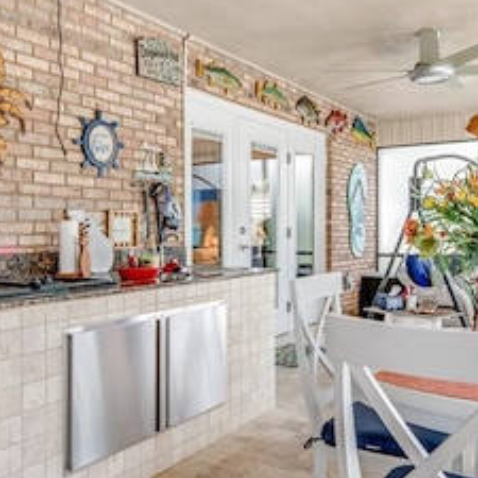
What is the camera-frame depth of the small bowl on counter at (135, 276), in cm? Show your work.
Edge pixels: (118, 276), (158, 274)
Real size across the line of sight ≈ 19.6 cm
Apparent size = sqrt((158 - 118)^2 + (276 - 274)^2) = 40 px
Focal length ≈ 590 px
Distance from the camera = focal length * real size / apparent size = 590 * 19.6 / 40 = 289.1 cm
